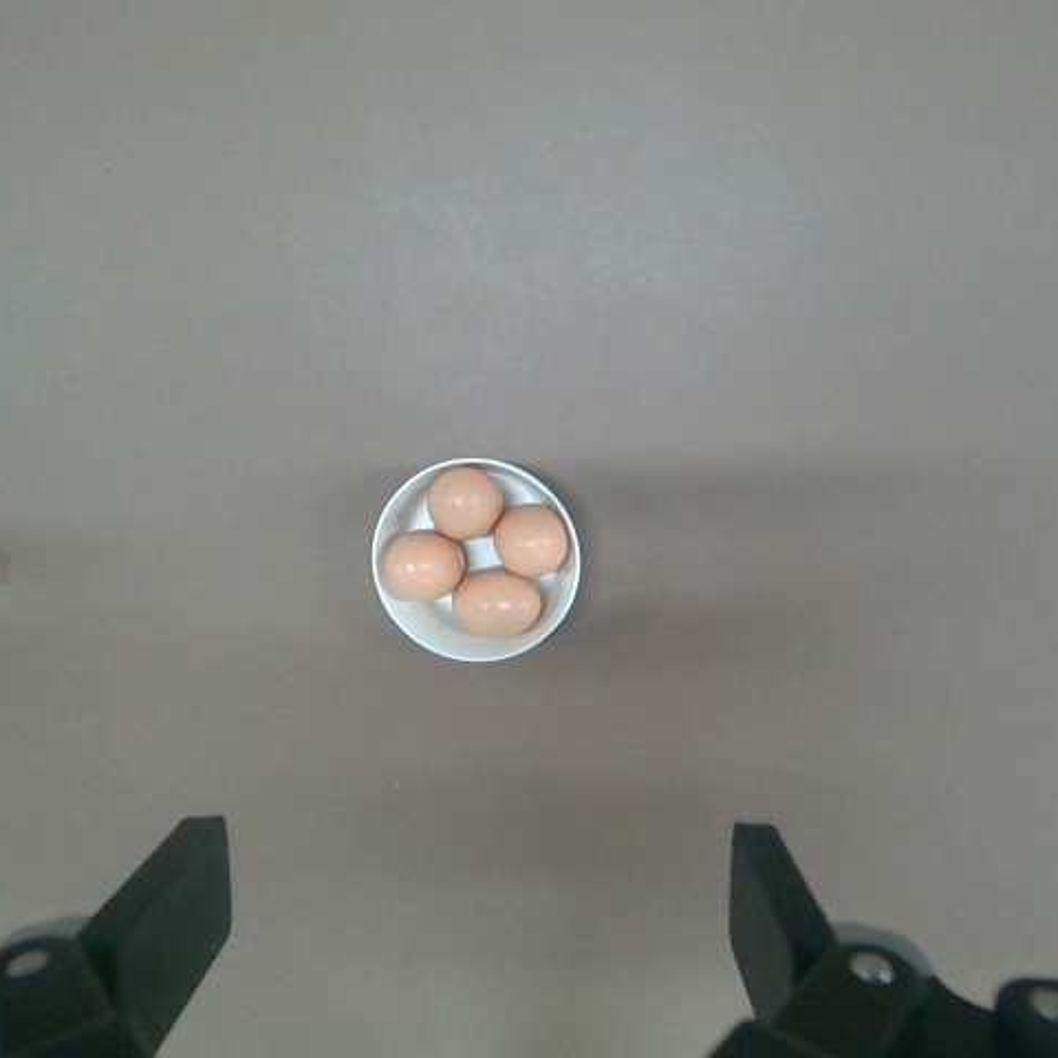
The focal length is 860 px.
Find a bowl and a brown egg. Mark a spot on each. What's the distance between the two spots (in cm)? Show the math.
Bowl: pixel (430, 622), depth ≈ 50.8 cm
Brown egg: pixel (492, 605), depth ≈ 48.8 cm
Difference across the image ≈ 4.0 cm
Depth difference = 50.8 - 48.8 = 2.0 cm
Distance = √(difference across the image² + depth difference²) = √(4.0² + 2.0²) = 4.5 cm
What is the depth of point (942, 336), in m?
0.49
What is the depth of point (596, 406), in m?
0.51
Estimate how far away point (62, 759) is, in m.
0.58
